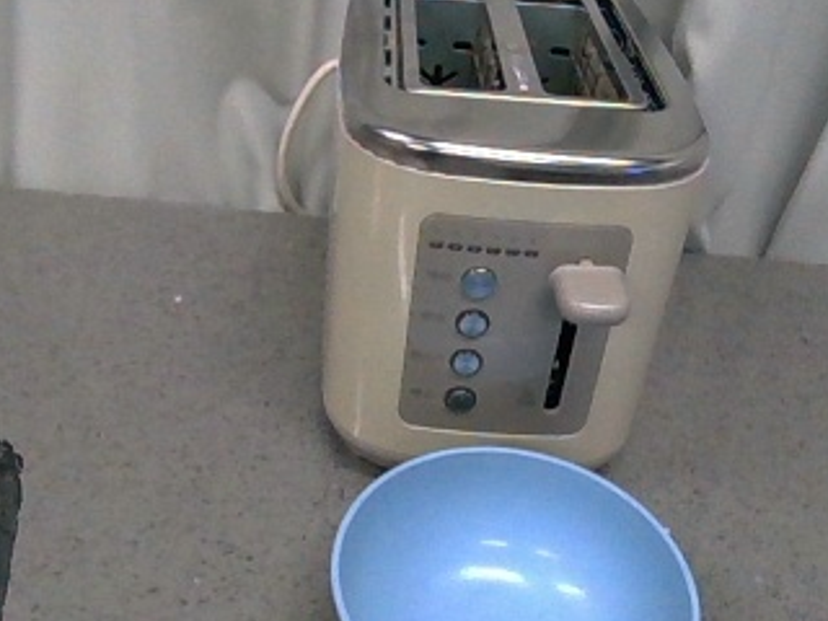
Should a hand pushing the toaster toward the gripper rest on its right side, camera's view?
yes
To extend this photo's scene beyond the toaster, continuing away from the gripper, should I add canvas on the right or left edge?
right
